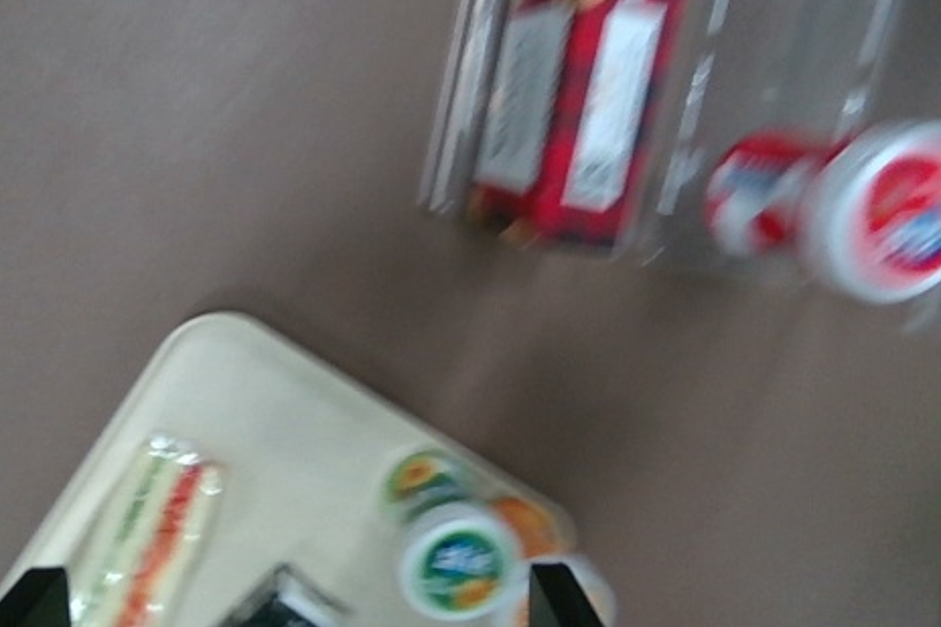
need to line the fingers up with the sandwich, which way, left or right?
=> left
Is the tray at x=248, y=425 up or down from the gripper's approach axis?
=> down
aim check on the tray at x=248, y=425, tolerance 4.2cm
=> nope
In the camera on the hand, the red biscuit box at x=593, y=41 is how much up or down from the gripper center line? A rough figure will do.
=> up 13cm
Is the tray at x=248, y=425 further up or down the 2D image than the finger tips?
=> up
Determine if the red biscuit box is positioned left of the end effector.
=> nope
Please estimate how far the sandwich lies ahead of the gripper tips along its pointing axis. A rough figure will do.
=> about 26cm
